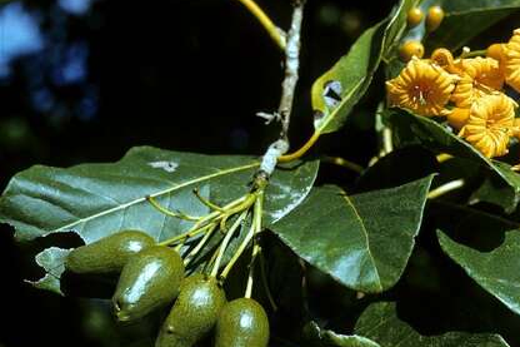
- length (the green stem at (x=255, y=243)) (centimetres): 3
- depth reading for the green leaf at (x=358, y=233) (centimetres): 42
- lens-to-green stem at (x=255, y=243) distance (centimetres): 43
